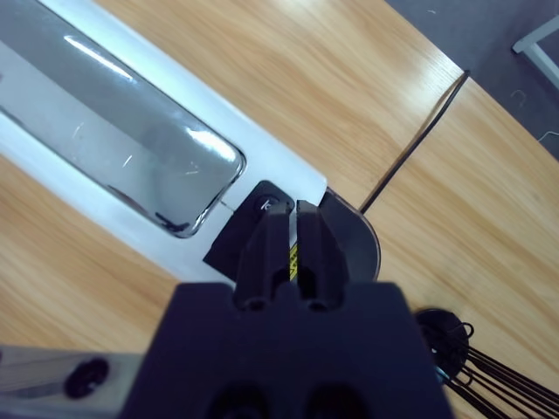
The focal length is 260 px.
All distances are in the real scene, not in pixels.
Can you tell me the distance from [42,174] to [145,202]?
55 millimetres

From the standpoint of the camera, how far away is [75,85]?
11.2 cm

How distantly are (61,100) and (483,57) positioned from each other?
163.9 cm

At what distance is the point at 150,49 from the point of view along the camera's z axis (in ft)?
0.41

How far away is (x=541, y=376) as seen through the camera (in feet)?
1.27

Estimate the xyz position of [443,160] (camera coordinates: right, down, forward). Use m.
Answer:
(0.223, -0.088, 0.368)

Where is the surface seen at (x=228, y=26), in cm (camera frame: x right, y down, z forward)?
(-7.5, -25.3, 33.4)

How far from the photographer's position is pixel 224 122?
12.5 cm

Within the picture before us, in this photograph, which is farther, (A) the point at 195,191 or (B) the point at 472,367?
(B) the point at 472,367

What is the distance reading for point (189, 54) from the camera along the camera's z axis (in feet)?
1.07

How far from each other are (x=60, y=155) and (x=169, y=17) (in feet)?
1.04

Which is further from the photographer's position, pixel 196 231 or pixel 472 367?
pixel 472 367

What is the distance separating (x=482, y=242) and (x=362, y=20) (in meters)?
0.36

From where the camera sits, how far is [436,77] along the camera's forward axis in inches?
14.44

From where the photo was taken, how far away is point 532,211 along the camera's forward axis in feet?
1.26

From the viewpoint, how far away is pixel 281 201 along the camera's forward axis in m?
0.12

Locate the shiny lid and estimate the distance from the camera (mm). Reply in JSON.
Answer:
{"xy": [114, 140], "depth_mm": 114}
